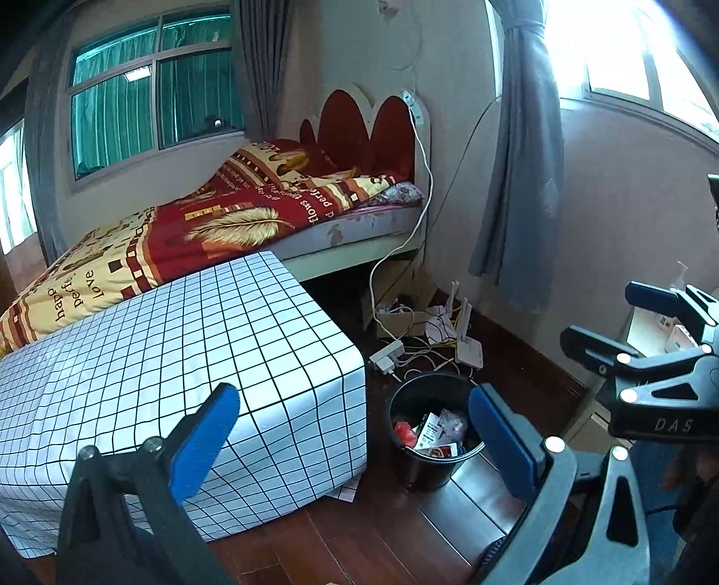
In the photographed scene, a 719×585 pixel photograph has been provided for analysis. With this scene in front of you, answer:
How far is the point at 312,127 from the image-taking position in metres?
1.719

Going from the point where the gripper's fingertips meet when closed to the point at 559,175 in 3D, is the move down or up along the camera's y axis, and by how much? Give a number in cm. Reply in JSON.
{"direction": "up", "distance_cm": 37.7}

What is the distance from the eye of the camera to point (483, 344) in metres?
1.024

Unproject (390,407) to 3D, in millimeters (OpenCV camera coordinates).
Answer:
(79, 207, 536)

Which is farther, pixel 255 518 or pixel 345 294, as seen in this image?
pixel 345 294

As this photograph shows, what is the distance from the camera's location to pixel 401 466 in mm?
549

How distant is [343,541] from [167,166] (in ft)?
7.814

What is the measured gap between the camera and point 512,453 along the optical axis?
0.073 m

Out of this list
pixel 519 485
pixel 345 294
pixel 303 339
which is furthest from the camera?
pixel 345 294

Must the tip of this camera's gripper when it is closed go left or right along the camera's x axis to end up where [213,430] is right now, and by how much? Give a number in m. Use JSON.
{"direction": "left", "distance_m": 0.055}

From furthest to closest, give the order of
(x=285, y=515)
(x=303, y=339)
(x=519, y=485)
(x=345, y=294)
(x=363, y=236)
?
(x=345, y=294) → (x=363, y=236) → (x=285, y=515) → (x=303, y=339) → (x=519, y=485)

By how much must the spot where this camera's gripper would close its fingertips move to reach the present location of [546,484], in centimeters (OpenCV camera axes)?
(5.5, 1.5, -8.0)

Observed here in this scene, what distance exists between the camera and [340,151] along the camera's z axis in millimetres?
1466

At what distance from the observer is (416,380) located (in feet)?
1.977

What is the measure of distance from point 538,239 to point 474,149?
460 millimetres

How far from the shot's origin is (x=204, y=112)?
1572 millimetres

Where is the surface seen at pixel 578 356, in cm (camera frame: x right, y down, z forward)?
(12.1, 2.6, 10.8)

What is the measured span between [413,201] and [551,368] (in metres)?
0.858

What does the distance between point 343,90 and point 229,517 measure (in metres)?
1.892

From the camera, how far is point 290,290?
1.832 ft

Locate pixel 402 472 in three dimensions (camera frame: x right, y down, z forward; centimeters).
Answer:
(12.1, 39.2, 56.0)

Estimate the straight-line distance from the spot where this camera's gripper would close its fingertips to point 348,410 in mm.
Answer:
311

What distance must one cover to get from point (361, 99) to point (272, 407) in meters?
1.505

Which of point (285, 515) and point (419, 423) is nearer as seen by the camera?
point (285, 515)

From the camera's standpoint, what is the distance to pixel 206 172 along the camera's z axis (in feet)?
5.680

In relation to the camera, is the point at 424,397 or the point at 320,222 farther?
the point at 320,222

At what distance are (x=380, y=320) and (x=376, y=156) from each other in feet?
2.673
